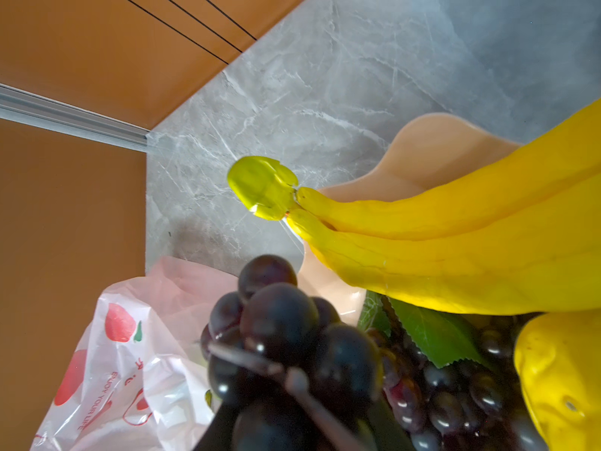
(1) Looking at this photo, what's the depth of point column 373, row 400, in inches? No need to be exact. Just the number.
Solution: 3
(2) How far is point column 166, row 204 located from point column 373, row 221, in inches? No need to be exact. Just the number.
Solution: 19
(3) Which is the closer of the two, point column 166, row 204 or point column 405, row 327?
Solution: point column 405, row 327
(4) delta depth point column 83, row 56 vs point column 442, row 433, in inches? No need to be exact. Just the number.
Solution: 11
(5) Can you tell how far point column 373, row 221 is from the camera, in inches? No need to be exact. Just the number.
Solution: 6
